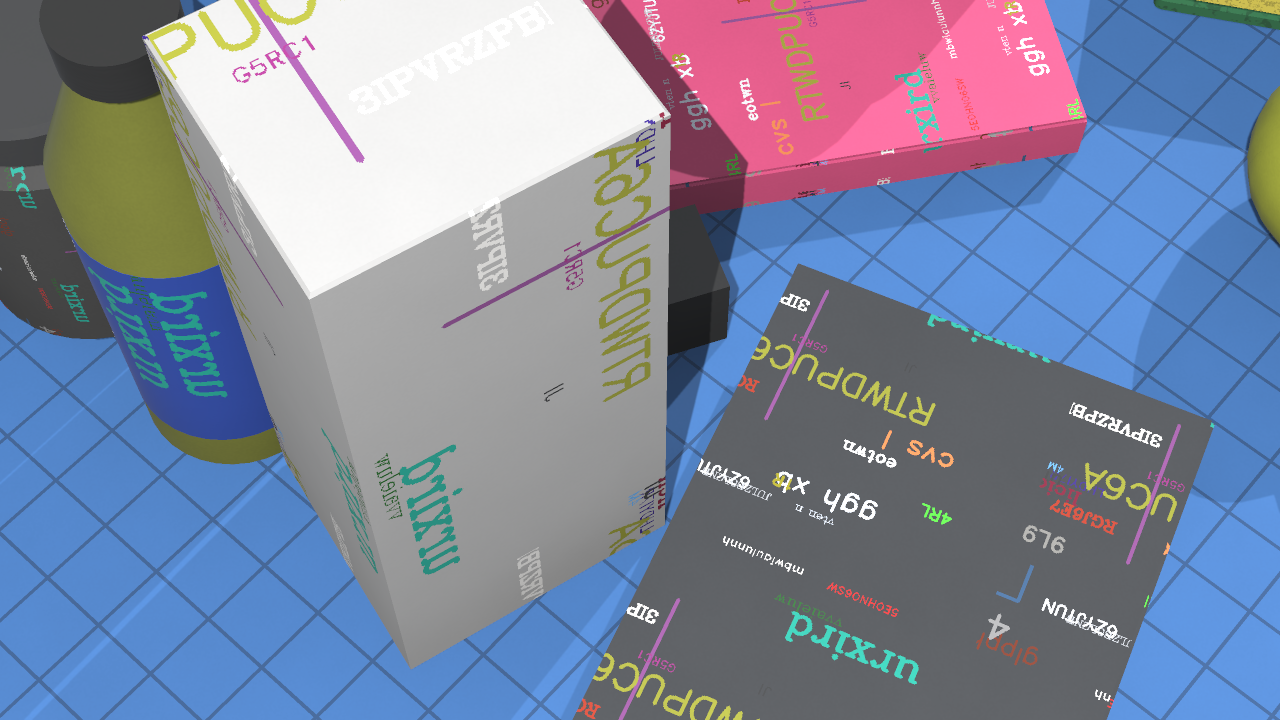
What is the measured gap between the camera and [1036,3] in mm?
641

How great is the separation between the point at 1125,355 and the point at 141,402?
0.915ft

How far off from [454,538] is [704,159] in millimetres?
161

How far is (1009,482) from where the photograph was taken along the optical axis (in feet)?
1.822

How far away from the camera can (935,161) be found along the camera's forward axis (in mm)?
624

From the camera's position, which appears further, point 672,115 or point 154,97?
point 672,115

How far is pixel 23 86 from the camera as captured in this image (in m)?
0.523

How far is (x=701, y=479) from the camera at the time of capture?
0.556 metres

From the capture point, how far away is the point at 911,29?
636mm

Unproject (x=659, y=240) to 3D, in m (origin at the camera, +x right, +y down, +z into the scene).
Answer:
(0.004, -0.025, 0.446)

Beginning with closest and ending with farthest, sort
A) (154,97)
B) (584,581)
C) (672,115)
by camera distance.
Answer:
(154,97)
(584,581)
(672,115)

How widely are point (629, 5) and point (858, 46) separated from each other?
71mm

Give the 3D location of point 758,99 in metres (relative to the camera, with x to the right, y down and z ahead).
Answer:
(0.035, -0.077, 0.624)

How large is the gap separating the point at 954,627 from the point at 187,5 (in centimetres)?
31.3

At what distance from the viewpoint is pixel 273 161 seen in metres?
0.403

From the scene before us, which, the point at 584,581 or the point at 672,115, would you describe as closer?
the point at 584,581

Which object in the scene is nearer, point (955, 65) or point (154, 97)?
point (154, 97)

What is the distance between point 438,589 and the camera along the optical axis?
52.3 centimetres

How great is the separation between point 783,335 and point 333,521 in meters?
0.132

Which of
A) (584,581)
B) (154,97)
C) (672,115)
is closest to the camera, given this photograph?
(154,97)

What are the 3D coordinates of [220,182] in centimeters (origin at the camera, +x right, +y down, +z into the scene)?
(-8.3, -3.5, 42.0)

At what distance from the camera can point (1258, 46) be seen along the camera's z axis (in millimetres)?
653

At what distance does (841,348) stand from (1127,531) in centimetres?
9.0
